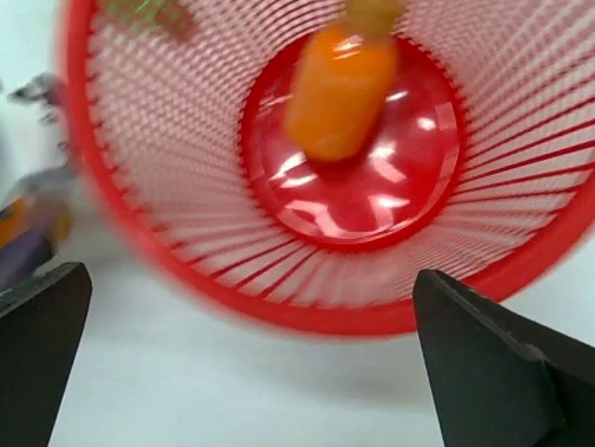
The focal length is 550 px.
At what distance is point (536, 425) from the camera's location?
0.08 metres

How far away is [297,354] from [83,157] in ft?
0.84

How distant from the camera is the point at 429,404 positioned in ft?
1.38

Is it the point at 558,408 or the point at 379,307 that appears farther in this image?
the point at 379,307

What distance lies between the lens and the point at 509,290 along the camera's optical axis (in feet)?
0.69

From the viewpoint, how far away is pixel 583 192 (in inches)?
8.91

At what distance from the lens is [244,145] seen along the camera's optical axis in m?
0.42

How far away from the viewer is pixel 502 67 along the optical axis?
1.182ft

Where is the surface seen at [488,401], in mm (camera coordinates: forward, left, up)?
(100, -34, -32)

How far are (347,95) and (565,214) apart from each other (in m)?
0.18

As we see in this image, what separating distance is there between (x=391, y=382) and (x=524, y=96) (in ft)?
0.75

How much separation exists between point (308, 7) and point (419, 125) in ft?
0.40

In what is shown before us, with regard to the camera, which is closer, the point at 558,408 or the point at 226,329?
the point at 558,408

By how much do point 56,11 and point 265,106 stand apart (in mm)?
224

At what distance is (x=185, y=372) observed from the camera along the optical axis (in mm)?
443

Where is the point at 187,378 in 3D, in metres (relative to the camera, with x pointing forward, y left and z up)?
(0.442, 0.090, -0.127)

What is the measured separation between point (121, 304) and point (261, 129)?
188 mm

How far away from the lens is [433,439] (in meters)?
0.42

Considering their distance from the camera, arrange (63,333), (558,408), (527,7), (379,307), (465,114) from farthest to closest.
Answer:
(465,114) → (527,7) → (379,307) → (63,333) → (558,408)

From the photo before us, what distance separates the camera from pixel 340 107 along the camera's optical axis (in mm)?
374

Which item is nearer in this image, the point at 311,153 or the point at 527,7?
the point at 527,7

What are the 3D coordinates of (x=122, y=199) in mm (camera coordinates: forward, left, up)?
(232, 76, 11)

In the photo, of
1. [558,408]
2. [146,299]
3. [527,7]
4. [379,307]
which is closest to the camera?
[558,408]
